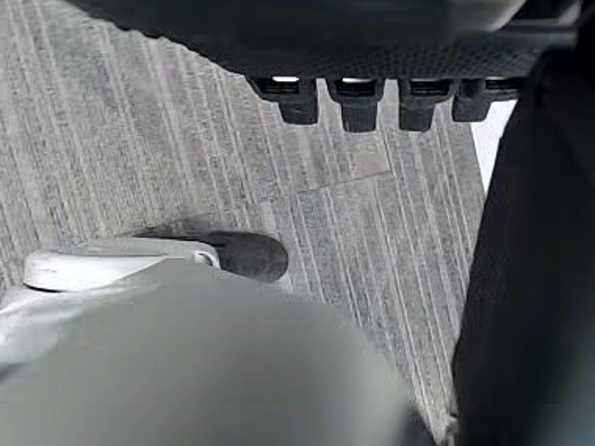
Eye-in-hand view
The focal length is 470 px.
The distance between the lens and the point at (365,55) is 7.0 centimetres.
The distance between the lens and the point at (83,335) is 8.8 centimetres.
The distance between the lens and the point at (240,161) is 63.7 centimetres.
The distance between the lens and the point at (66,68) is 58.8 centimetres.
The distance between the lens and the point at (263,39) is 6.6 centimetres.
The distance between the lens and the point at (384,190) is 68.2 centimetres.
